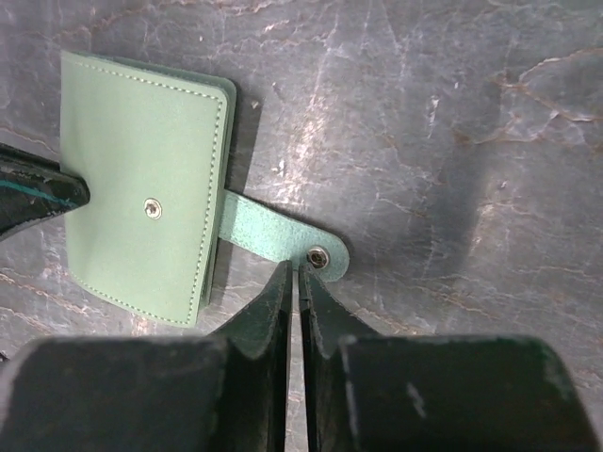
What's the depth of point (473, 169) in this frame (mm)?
123 mm
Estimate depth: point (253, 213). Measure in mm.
151 mm
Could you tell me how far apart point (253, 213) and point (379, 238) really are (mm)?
51 mm
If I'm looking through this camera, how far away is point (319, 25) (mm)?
128 mm
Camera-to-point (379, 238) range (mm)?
140 mm
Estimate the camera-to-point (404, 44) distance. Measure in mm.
120 mm
